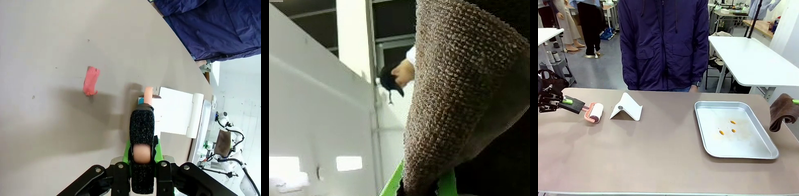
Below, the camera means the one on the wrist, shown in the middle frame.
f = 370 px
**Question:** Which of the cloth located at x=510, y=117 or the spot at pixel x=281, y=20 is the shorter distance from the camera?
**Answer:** the cloth located at x=510, y=117

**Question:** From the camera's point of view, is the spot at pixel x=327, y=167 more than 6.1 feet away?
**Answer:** yes

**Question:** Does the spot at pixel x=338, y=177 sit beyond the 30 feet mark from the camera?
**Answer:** no

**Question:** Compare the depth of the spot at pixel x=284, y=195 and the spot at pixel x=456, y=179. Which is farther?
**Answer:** the spot at pixel x=284, y=195

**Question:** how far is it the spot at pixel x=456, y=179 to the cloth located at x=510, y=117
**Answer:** 0.1 feet

